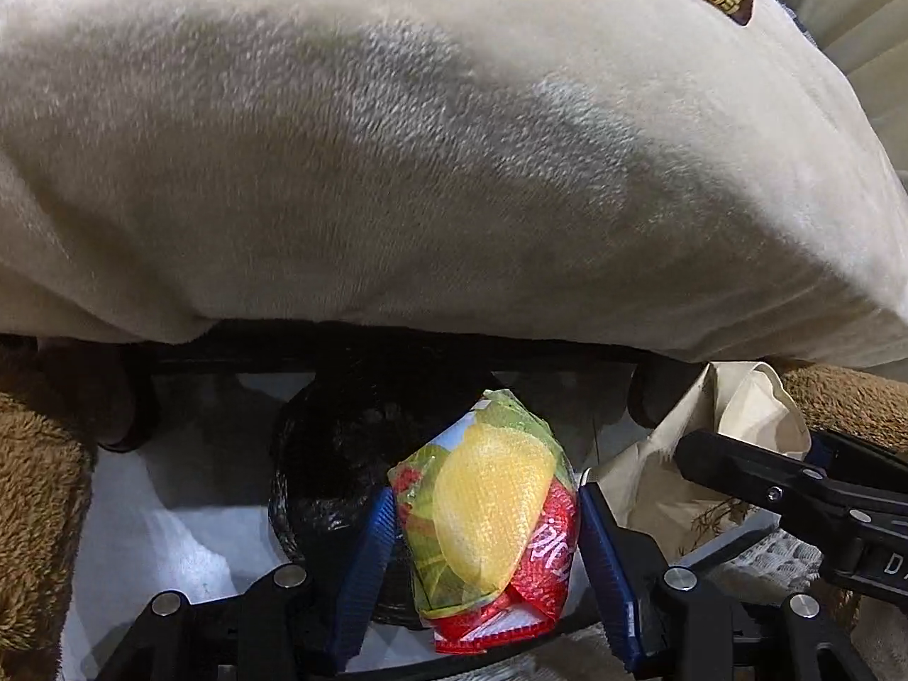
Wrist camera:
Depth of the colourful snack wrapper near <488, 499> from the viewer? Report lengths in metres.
0.108 metres
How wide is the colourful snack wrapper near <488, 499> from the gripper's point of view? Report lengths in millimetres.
46 millimetres
